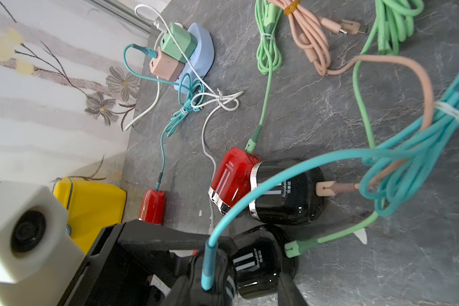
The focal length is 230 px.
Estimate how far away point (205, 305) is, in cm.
11.5
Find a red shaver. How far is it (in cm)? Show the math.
Location: (230, 181)
Edge pixels: (219, 210), (246, 152)
Span in pixels = √((246 - 219)² + (210 - 152)²) = 64 px
Physical span ≈ 6.6 cm
Depth = focal length × physical span / span in pixels = 230 × 6.6 / 64 = 23.7 cm
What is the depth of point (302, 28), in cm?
20.8
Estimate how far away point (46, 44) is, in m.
0.629
